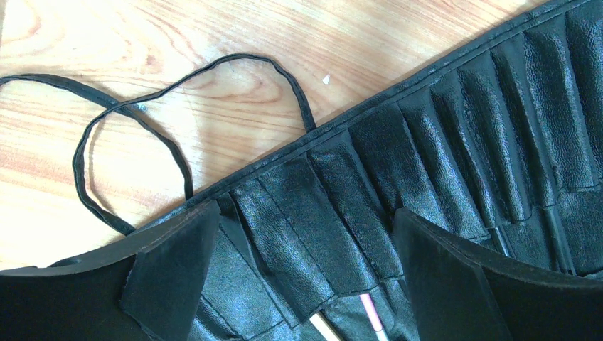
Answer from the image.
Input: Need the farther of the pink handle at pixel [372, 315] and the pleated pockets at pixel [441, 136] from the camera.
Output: the pink handle
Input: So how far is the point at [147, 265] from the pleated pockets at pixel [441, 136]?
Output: around 12.5 cm
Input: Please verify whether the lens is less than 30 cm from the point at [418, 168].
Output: yep
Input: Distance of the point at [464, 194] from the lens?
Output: around 14.7 cm
